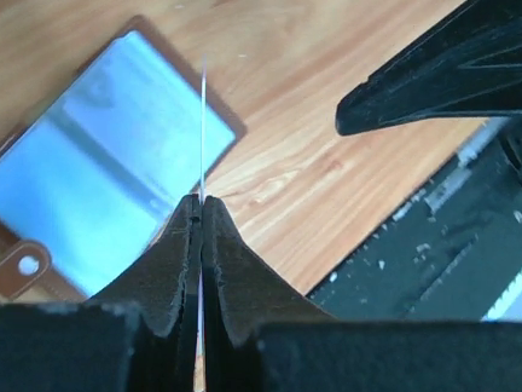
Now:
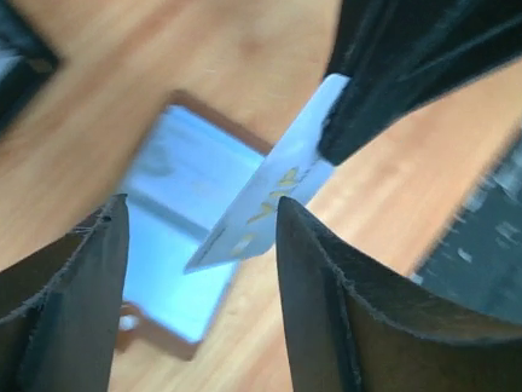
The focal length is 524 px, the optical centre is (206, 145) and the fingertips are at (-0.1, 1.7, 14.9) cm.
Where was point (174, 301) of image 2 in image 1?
[85, 253]
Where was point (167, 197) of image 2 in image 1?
[100, 132]
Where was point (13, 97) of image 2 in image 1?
out of view
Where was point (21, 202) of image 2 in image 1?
out of view
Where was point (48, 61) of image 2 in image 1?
out of view
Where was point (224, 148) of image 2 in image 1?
[174, 94]
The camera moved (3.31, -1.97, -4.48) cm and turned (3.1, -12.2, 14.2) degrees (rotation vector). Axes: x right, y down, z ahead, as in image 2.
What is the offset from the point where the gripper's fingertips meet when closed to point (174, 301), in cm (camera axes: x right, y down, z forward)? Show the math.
In image 1: (85, 253)
Lens distortion: small
Without the rotation = (85, 253) rotated by (-3.1, 12.2, -14.2) degrees = (230, 293)
Parallax in x = 230 - 174 = 56 px
Pixels from centre = 230 - 206 = 24 px
Depth = (focal length × move right - pixels from centre × move ahead) / parallax = (524 × 3.31 - 24 × (-4.48)) / 56 = (1734.44 - (-107.52)) / 56 = 1841.96 / 56 = 32.9 cm
Right of the camera = (x - centre x) × depth / focal length = (174 - 206) × 32.9 / 524 = -2.0 cm
Down from the camera = (y - centre y) × depth / focal length = (301 - 145) × 32.9 / 524 = 9.8 cm
Offset = (right, down, depth) - fingertips = (-2.0, 9.8, 32.9) - (-0.1, 1.7, 14.9) = (-1.9, 8.1, 18.0) cm
Between the fingers? no
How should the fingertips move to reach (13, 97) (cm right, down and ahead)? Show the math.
In image 1: out of view, so can't triangulate
Estimated depth ≈ 32.8 cm
Right of the camera = (x - centre x) × depth / focal length = (13 - 206) × 32.8 / 524 = -12.1 cm
Down from the camera = (y - centre y) × depth / focal length = (97 - 145) × 32.8 / 524 = -3.0 cm
Offset = (right, down, depth) - fingertips = (-12.1, -3.0, 32.8) - (-0.1, 1.7, 14.9) = (-12.0, -4.7, 17.9) cm
Between the fingers? no
